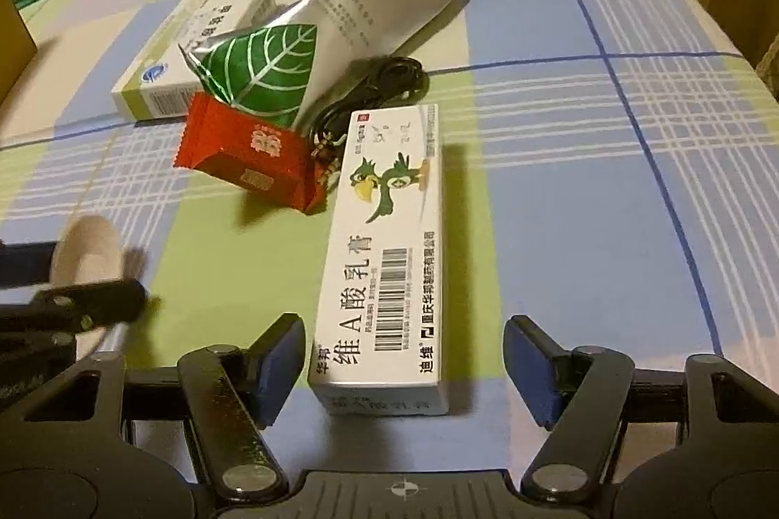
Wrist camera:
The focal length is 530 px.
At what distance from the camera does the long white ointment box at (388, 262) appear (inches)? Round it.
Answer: It's 7 in away.
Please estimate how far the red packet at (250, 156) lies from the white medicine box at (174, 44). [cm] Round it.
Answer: They're about 15 cm apart.
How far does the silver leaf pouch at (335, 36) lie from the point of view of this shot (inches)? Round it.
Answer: Close to 10 in.
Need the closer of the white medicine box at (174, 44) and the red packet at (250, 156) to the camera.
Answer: The red packet is nearer the lens.
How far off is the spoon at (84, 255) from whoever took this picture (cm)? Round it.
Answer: Depth: 20 cm.
